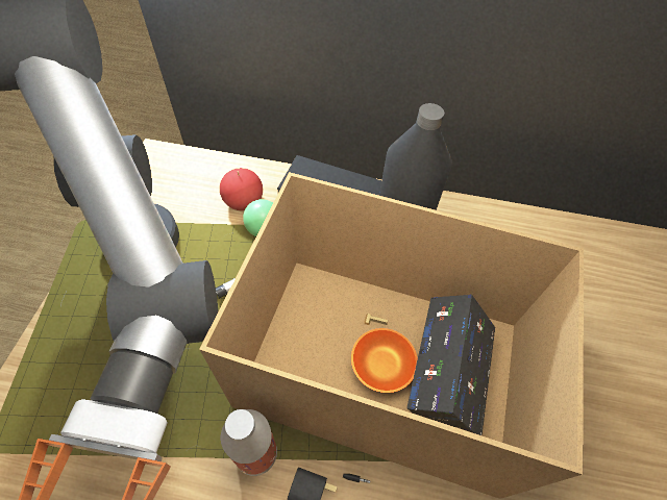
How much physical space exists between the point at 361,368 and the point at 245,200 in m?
0.35

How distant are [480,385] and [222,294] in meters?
0.41

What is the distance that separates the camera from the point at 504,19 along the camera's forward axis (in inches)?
29.33

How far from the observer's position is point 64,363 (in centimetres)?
67.4

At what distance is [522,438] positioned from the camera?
1.849 feet

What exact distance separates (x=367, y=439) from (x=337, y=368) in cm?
14.3

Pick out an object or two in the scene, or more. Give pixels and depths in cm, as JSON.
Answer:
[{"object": "bowl", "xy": [384, 359], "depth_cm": 68.7}, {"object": "box", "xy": [453, 364], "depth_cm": 58.3}, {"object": "bottle", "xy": [249, 442], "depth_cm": 49.1}]

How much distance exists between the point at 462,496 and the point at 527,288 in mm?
292

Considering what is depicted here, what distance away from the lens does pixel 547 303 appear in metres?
0.61

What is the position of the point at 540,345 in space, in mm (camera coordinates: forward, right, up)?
(592, 269, -124)

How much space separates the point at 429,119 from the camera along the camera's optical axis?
1.760ft

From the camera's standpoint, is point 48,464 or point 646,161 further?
point 646,161

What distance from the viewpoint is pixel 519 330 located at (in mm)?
695

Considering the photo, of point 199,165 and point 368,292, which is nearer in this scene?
point 368,292

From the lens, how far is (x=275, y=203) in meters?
0.57

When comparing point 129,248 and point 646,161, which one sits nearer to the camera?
point 129,248

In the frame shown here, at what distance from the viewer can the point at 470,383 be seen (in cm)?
59.2

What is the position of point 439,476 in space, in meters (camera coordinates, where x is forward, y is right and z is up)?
(0.599, 0.139, -0.298)
